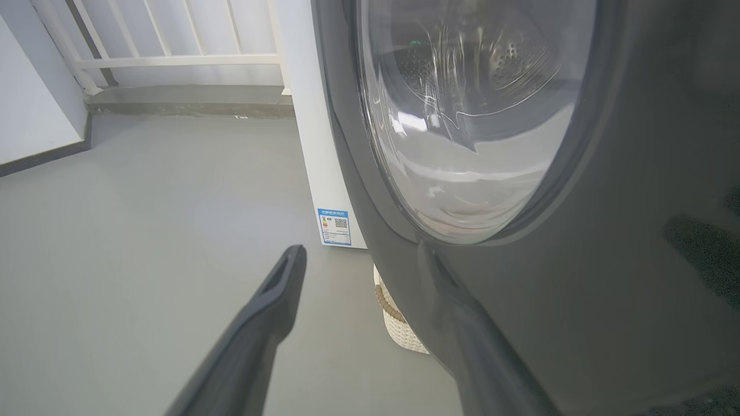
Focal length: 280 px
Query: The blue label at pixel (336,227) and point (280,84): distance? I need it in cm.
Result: about 102.3 centimeters
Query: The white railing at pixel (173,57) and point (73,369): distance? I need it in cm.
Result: about 126.7 centimeters
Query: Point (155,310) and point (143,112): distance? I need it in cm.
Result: about 124.7 centimeters
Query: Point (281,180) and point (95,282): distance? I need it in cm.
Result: about 51.5 centimeters
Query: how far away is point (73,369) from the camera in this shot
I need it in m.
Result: about 0.479 meters
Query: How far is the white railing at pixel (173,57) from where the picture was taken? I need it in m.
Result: about 1.248 meters
